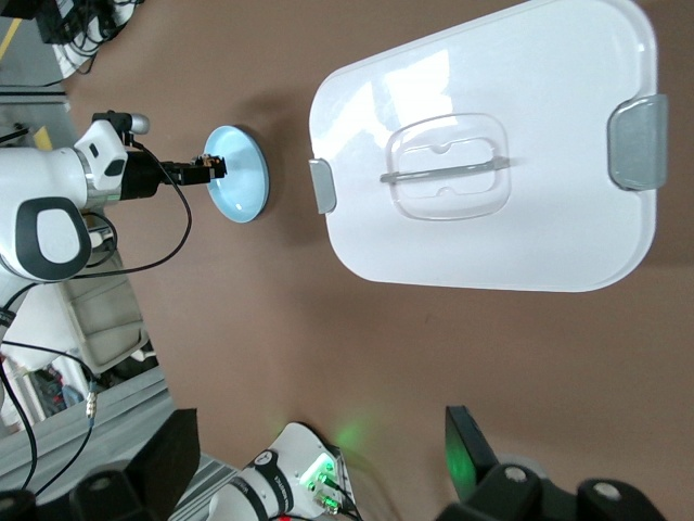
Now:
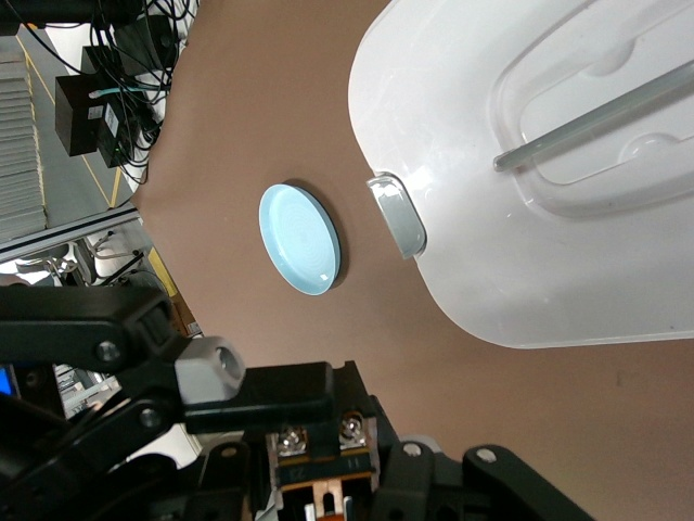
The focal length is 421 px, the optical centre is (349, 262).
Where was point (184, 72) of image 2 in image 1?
out of view
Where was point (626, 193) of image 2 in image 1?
[434, 211]
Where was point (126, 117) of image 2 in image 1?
[82, 4]
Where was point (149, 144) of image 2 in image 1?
[101, 40]
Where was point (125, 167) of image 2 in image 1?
[65, 49]
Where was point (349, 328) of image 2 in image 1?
[259, 254]
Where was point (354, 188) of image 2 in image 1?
[292, 149]
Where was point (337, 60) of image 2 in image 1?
[306, 52]
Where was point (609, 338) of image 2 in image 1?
[413, 280]
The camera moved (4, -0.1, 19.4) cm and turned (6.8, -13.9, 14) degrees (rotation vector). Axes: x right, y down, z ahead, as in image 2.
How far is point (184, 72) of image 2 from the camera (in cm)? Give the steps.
In image 1: out of view, so can't triangulate
Depth by eye ≈ 74.1 cm
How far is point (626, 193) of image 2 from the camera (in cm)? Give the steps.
In image 1: (434, 211)
Lens distortion: small
Corrected for the turn = (434, 211) rotated by (-6.8, 13.9, -14) degrees = (535, 226)
Parallax in x = 535 − 626 = -91 px
Pixels from centre = 535 − 349 = 186 px
Depth = (focal length × move right − pixels from centre × move ahead) / parallax = (421 × 4 − 186 × 19.4) / (-91) = (1684 − 3608.4) / (-91) = -1924.4 / (-91) = 21.1 cm
